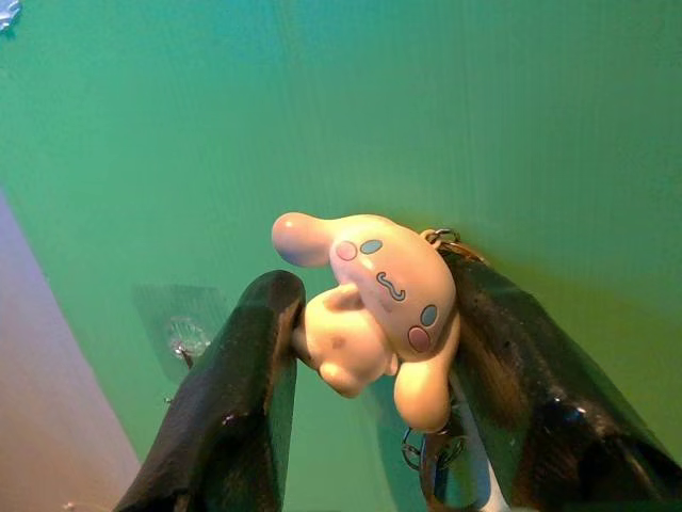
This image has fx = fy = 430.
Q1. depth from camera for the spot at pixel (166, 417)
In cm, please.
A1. About 6.5 cm from the camera.

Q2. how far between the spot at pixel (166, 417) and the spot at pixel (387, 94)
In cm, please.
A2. Just about 7.5 cm.

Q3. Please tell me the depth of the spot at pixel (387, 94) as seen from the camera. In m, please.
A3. I'd estimate 0.094 m.

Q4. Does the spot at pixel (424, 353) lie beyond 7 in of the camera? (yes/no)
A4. no

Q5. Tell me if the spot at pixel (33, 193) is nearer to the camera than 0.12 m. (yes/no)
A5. no

